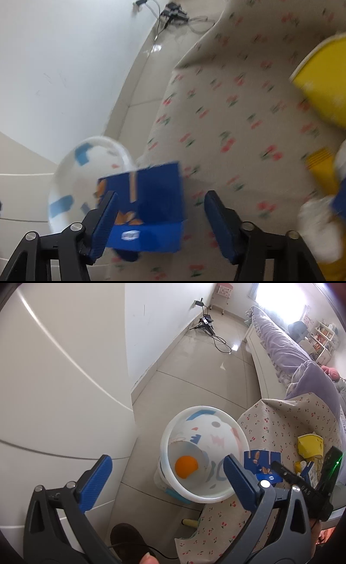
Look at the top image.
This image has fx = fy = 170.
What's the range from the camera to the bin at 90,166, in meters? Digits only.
0.290
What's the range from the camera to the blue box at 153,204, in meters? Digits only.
0.120
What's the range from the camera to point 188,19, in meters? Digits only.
1.040
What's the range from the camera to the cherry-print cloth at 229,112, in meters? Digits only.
0.155
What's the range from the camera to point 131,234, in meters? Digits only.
0.110
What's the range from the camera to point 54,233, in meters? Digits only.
0.182
